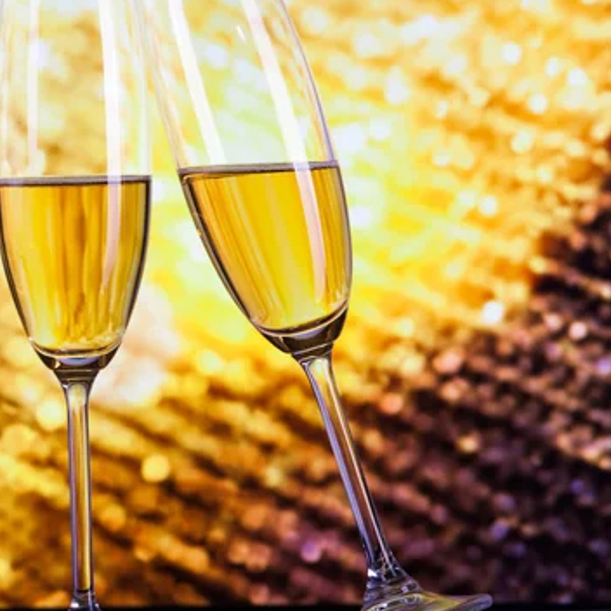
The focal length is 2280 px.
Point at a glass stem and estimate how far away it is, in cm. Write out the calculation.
Position in the image: (354, 485)
Edges: (315, 356), (391, 592)
Size in pixels = √((391 - 315)² + (592 - 356)²) = 248 px
Actual size ≈ 8.6 cm
Distance from the camera = focal length · actual size / size in pixels = 2280 · 8.6 / 248 = 79.1 cm
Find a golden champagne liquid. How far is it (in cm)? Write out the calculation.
Position in the image: (73, 257)
Edges: (68, 177), (78, 356)
Size in pixels = √((78 - 68)² + (356 - 177)²) = 179 px
Actual size ≈ 6.1 cm
Distance from the camera = focal length · actual size / size in pixels = 2280 · 6.1 / 179 = 77.7 cm
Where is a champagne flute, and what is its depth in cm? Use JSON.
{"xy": [75, 228], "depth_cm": 77.5}
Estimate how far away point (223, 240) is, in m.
0.79
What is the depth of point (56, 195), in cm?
77.5
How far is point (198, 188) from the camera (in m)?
0.79
